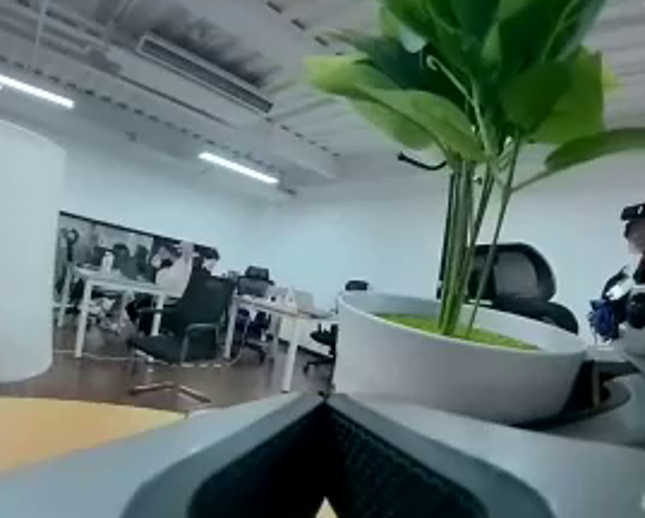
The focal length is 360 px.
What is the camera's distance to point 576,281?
296.6cm

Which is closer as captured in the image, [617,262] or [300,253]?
[617,262]

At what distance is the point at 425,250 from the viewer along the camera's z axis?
400.3 cm

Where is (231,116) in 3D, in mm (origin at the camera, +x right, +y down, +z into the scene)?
(-925, -1435, 3426)

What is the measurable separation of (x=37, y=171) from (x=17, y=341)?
0.12 metres

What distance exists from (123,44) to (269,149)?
6.707ft

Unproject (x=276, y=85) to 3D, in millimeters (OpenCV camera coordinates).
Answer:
(-447, -1703, 3294)

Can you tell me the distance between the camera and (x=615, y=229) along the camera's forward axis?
278.4cm

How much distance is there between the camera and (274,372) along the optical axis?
387.1cm

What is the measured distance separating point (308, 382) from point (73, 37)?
154.83 inches

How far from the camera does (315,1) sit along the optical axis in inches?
83.63

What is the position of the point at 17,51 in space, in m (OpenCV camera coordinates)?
(-3.424, -2.228, 2.927)

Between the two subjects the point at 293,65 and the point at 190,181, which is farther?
the point at 190,181

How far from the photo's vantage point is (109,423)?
543 millimetres

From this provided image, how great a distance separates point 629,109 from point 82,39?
15.715 ft

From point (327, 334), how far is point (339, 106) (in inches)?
101.07

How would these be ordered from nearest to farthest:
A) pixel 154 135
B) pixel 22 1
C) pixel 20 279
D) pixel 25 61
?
pixel 20 279 → pixel 22 1 → pixel 25 61 → pixel 154 135

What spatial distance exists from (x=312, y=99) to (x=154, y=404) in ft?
10.14

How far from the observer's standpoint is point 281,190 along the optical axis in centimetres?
543.9

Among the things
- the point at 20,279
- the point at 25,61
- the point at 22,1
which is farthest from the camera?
the point at 25,61

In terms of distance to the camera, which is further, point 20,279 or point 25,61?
point 25,61

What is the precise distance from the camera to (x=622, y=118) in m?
2.70

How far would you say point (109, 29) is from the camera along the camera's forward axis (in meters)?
2.50
